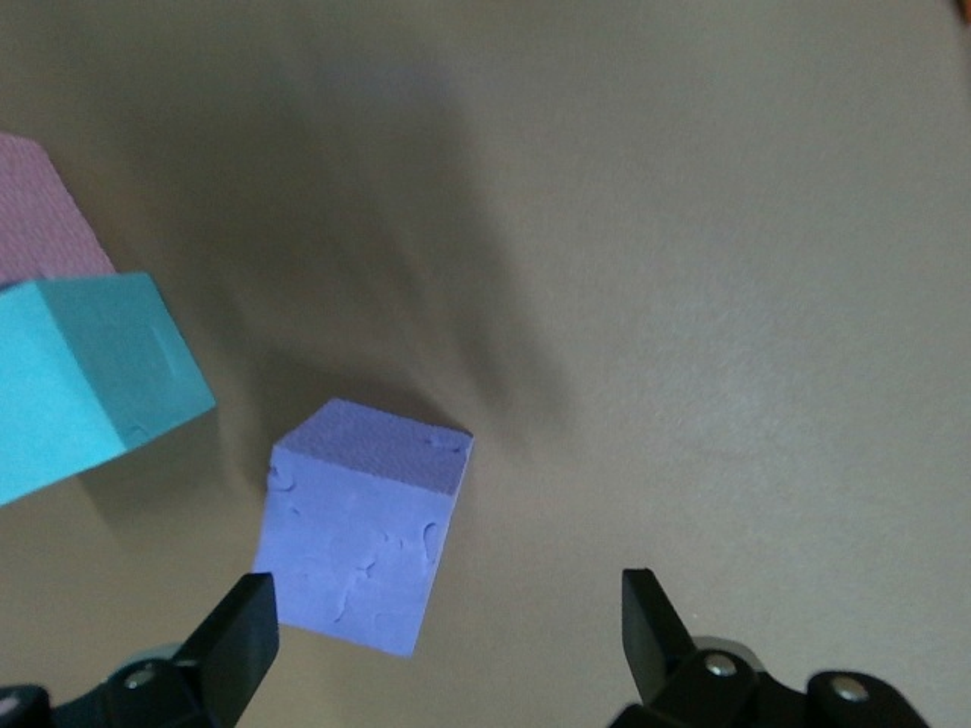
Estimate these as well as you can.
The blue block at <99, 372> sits 13 centimetres from the gripper's fingertips.
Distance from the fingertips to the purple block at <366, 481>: 4 centimetres.
